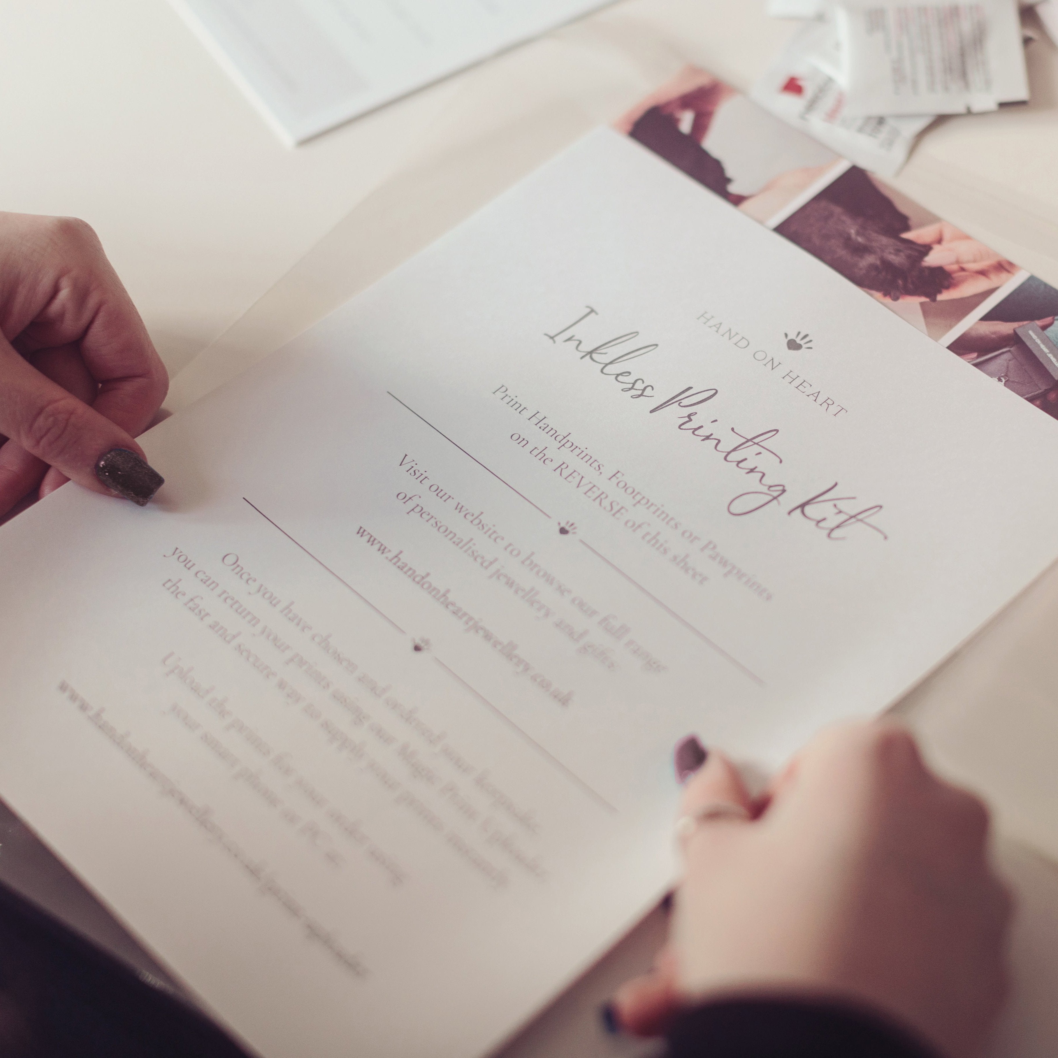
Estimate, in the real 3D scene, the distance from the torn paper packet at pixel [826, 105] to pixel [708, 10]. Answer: 2.5 inches
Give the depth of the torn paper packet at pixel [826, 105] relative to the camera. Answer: 15.8 inches
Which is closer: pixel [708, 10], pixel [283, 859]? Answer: pixel [283, 859]
